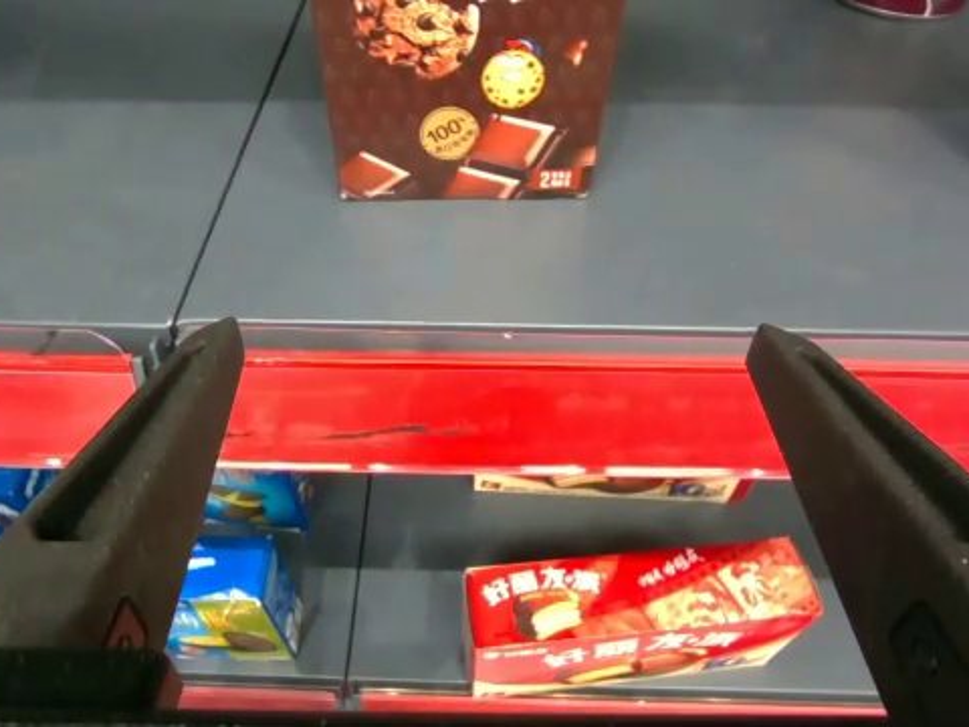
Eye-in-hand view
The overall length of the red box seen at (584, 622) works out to 9.8 in.
